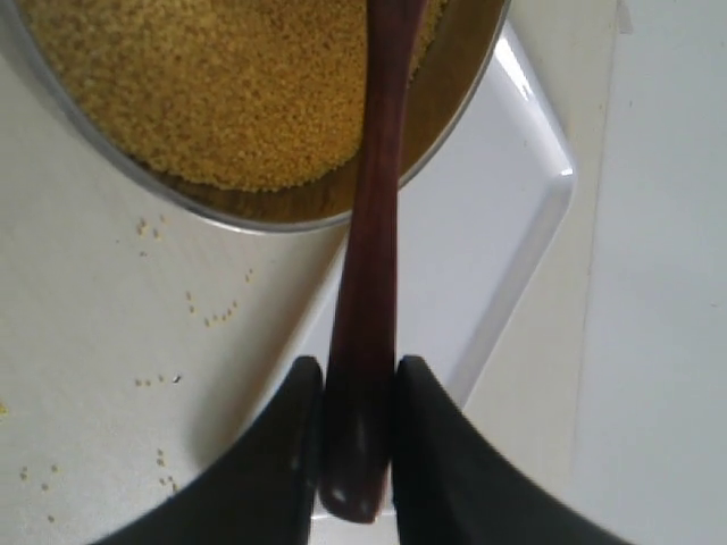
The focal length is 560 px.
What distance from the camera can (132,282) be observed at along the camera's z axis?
0.186 meters

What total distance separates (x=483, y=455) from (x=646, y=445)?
1.931 feet

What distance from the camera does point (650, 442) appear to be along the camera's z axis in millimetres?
568

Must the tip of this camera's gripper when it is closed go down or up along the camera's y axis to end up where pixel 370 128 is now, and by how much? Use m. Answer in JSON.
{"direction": "up", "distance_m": 0.055}

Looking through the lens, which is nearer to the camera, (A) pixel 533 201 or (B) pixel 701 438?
(A) pixel 533 201

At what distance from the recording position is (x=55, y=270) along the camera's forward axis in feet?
0.546

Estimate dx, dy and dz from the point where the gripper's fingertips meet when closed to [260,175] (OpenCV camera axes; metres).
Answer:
(-0.026, -0.051, 0.028)

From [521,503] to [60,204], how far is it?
14.7cm

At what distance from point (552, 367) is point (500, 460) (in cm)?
48.0

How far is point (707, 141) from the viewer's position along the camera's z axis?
1.221ft

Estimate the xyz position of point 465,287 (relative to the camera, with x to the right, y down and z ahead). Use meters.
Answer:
(0.065, 0.024, 0.351)

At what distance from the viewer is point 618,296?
19.72 inches

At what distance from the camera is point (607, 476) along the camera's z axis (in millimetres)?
651

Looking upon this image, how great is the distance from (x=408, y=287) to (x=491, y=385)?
0.569ft

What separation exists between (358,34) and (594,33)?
256 mm

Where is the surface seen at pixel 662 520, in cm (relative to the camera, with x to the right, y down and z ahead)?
(33.0, 29.8, 61.9)

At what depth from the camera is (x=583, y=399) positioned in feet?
2.002

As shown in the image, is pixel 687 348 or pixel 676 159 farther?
pixel 687 348

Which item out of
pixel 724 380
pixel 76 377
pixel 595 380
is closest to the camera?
pixel 76 377

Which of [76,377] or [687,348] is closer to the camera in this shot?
[76,377]

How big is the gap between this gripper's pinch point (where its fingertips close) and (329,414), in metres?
0.017

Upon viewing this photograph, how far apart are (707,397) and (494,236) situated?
0.284m

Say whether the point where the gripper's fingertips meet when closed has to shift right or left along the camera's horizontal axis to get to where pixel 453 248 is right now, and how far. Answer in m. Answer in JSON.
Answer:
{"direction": "right", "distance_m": 0.054}

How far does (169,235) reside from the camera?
18.9 centimetres

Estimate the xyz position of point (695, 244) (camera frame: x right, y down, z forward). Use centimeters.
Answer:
(24.8, -0.3, 41.9)

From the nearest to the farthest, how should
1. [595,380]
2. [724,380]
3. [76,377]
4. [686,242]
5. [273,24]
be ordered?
[273,24], [76,377], [686,242], [724,380], [595,380]

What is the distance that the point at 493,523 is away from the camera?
0.063 m
